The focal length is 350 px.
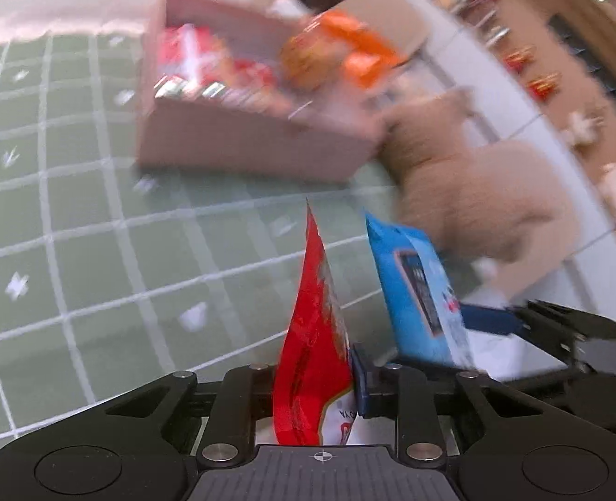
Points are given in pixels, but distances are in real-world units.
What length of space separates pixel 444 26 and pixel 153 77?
4.032 ft

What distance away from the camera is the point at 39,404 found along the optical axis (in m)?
0.12

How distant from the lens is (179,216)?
0.728ft

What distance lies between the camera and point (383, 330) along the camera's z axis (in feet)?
0.89

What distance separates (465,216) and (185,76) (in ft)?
0.87

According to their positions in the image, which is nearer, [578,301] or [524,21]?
[578,301]

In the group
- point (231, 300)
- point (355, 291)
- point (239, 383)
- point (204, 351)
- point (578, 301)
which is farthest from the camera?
point (578, 301)

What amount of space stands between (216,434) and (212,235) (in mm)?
176

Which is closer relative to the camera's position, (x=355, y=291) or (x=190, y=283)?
(x=190, y=283)

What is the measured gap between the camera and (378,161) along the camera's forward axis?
0.40 m

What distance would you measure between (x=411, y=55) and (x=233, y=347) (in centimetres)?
129.9

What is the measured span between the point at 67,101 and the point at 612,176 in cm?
131.4

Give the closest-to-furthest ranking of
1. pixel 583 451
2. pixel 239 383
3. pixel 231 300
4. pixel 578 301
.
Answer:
pixel 583 451 → pixel 239 383 → pixel 231 300 → pixel 578 301

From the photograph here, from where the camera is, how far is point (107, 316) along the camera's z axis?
0.16m

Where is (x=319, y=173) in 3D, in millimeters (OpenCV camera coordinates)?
(10, -70, 307)

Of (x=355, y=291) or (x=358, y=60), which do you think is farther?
(x=358, y=60)

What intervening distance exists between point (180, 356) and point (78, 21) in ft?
1.18

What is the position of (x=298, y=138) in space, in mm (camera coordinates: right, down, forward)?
(-7, -86, 258)

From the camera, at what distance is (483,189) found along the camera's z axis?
287mm

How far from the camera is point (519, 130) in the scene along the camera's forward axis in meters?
0.91

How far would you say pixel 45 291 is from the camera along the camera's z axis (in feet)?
0.49

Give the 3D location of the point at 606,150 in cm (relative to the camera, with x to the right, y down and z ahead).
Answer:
(105.2, -37.7, 84.9)

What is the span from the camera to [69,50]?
23.2cm
